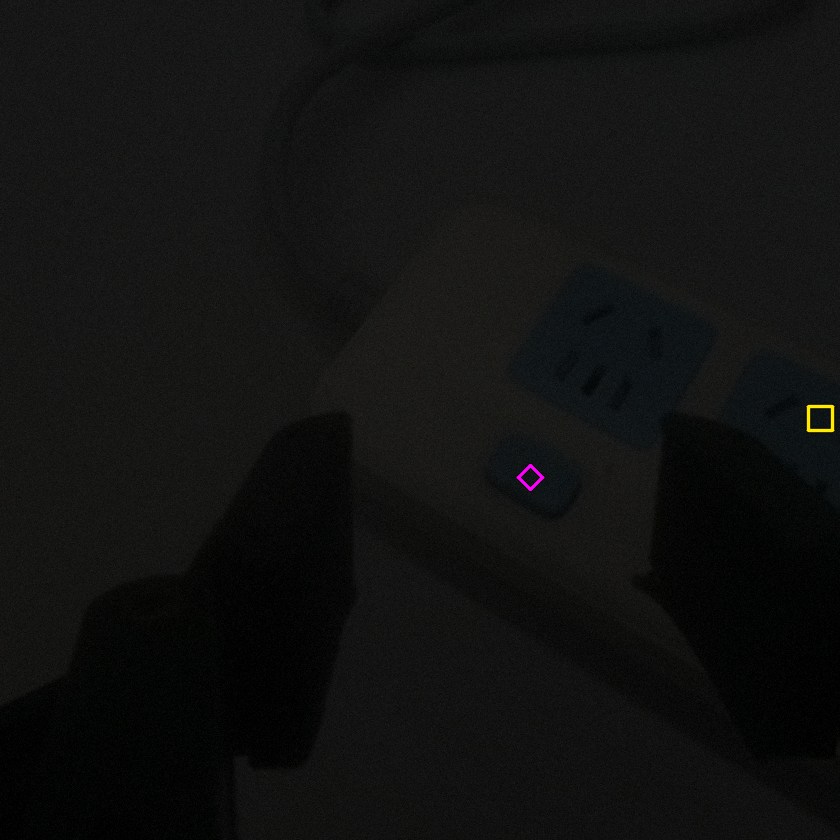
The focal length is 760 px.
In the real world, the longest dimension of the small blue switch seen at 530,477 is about 18 mm.
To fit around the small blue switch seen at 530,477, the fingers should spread 13 mm.
